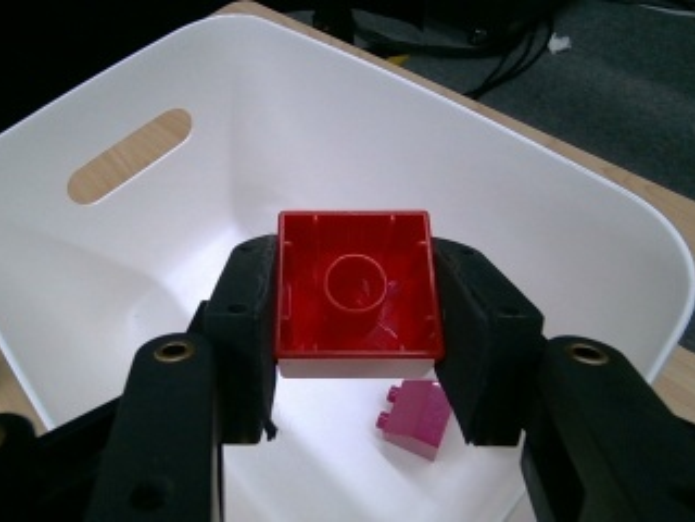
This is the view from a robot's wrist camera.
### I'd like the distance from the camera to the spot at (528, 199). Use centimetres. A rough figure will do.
The spot at (528, 199) sits about 20 centimeters away.

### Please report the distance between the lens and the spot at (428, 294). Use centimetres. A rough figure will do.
I'd say 10 centimeters.

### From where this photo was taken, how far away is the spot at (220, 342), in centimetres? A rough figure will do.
Roughly 7 centimeters.

